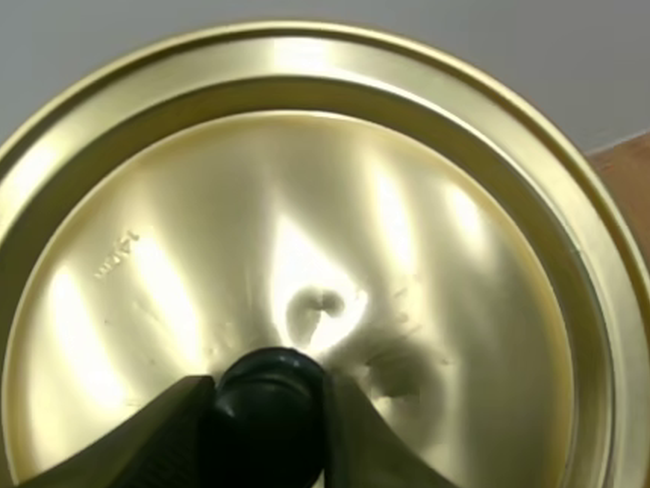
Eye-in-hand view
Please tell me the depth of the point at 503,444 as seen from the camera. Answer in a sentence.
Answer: Its depth is about 14.7 cm.
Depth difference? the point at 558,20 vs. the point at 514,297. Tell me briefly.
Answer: 13.3 cm.
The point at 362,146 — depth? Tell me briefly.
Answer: 15.7 cm from the camera.
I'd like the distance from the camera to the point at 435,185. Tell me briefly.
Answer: Roughly 15.5 cm.
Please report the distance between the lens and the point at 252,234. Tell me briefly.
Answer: Roughly 15.6 cm.
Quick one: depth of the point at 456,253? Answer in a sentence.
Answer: I'd say 15.3 cm.
